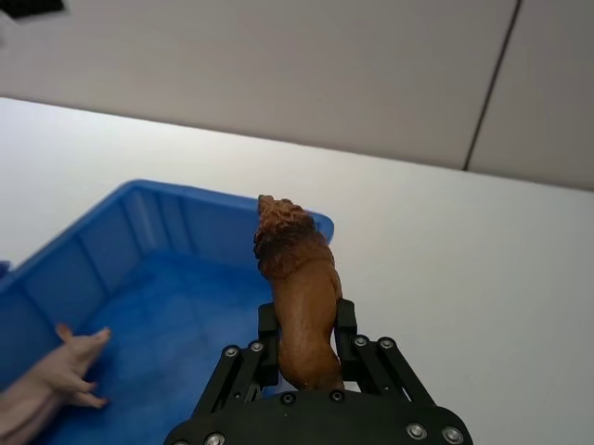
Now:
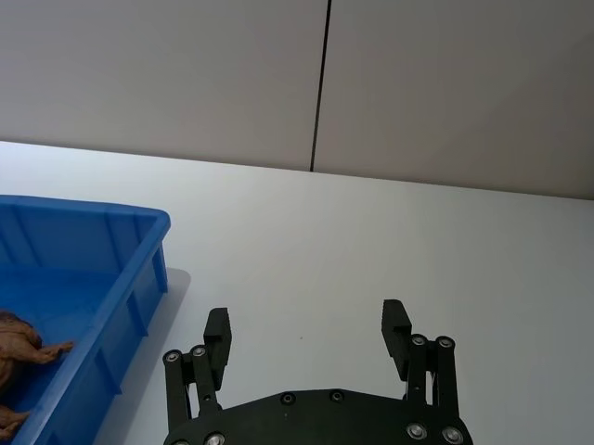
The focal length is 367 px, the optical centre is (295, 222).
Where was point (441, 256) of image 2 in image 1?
out of view
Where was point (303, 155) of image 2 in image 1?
[459, 151]
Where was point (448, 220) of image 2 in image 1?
out of view
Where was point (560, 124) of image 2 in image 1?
out of view
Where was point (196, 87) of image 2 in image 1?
[346, 73]
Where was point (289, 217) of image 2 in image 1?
[446, 225]
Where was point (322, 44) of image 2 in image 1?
[509, 20]
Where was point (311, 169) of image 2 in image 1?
[466, 167]
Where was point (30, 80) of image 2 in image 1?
[186, 66]
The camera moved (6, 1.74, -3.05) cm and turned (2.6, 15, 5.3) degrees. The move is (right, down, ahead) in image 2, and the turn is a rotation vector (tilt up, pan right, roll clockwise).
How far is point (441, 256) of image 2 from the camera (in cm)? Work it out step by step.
Match in image 1: out of view, so can't triangulate
Depth by eye ≈ 39.0 cm
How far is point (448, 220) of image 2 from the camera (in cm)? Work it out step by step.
Match in image 1: out of view, so can't triangulate
Depth by eye ≈ 44.7 cm
